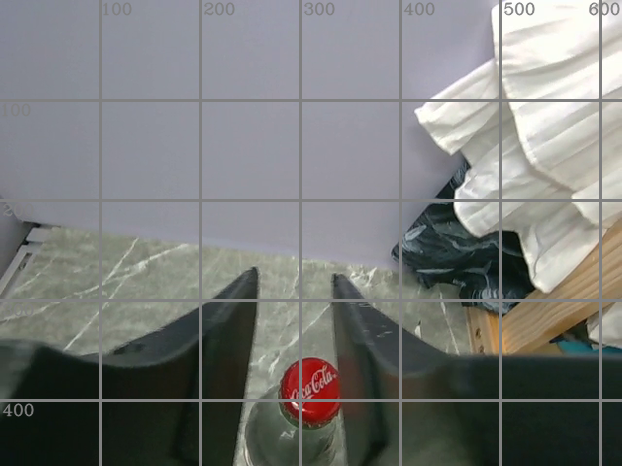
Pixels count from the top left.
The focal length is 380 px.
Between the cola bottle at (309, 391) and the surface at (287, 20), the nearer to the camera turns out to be the cola bottle at (309, 391).
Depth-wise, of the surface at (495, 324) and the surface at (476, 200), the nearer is the surface at (476, 200).
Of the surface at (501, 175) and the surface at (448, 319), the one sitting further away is the surface at (448, 319).
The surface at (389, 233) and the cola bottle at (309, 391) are 35.6 cm apart.
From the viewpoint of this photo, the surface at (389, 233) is 49.2 cm away.
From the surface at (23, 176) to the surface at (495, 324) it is 60.2 cm.
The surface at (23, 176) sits 46.6 cm from the camera.
